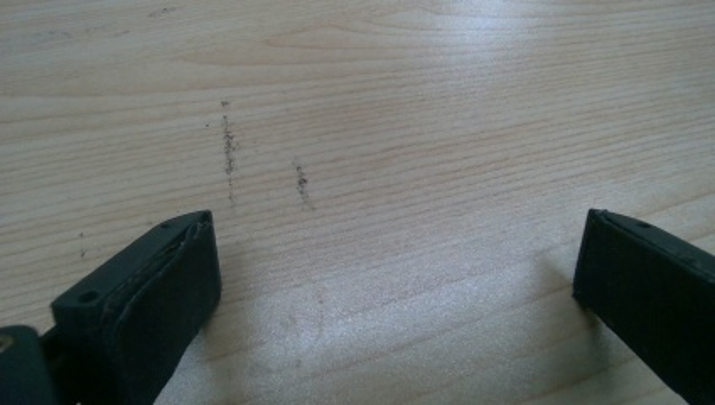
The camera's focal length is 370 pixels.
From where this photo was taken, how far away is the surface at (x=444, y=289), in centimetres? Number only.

9.9

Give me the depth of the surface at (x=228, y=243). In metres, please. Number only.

0.105

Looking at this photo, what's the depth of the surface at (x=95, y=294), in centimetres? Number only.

5.7

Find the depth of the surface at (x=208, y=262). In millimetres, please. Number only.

82

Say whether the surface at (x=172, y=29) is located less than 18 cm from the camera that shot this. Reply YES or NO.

YES

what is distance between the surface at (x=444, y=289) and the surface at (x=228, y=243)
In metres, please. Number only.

0.062

